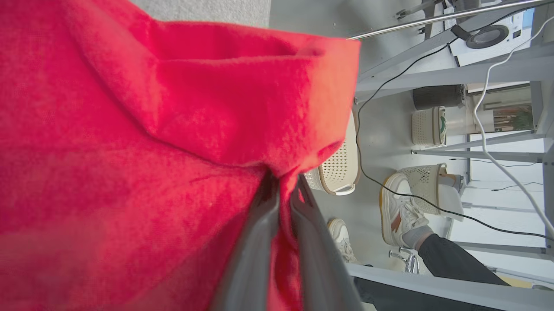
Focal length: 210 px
Query: Point (289,26) is how far from the camera?
[1] 823 millimetres
[2] 396 millimetres
Result: [1]
Query: hey which is further back, point (331,17) or point (337,165)
[1] point (331,17)
[2] point (337,165)
Result: [1]
Query: how far away is point (430,124) from the camera in this shot
[1] 1038 millimetres
[2] 715 millimetres
[3] 1507 millimetres
Result: [3]
Query: What is the distance between the camera and point (227,15)?
[1] 171 millimetres
[2] 261 millimetres
Result: [1]
